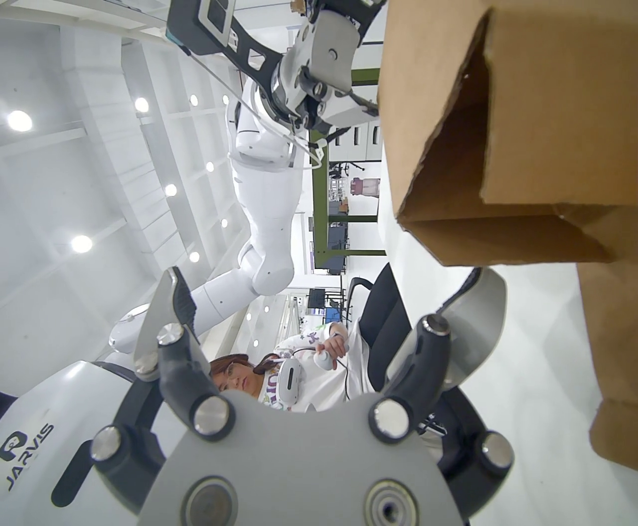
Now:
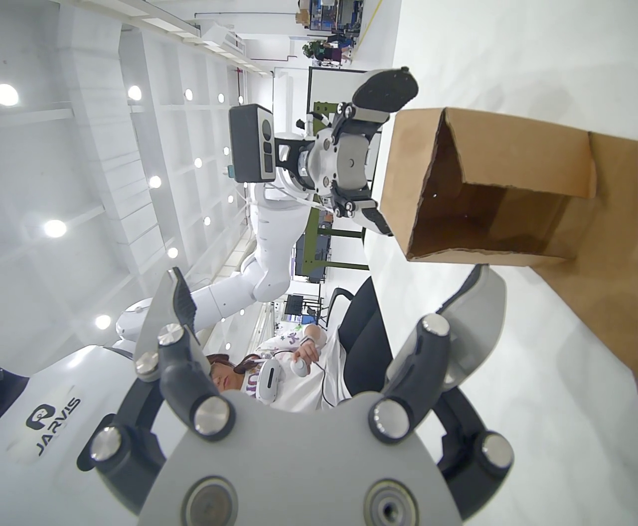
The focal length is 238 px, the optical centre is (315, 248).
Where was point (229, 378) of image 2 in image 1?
[248, 379]
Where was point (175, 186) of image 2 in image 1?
[190, 192]
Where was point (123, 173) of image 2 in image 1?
[140, 185]
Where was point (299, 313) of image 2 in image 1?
[322, 306]
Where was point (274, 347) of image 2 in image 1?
[293, 346]
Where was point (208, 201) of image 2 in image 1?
[223, 204]
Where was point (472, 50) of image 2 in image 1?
out of view
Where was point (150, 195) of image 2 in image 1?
[168, 203]
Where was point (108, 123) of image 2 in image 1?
[120, 138]
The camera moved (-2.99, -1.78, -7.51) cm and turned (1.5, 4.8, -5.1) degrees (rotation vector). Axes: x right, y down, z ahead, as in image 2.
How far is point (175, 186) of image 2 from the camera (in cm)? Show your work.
Match in image 1: (190, 192)
Lens distortion: small
Without the rotation = (190, 192) rotated by (-1.5, -4.8, 5.1) degrees = (170, 184)
Disparity in x = 170 - 175 = -5 px, too small to triangulate
Depth ≈ 485.5 cm
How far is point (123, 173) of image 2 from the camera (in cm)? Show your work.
Match in image 1: (140, 185)
Lens distortion: too large to triangulate
Depth ≈ 398.1 cm
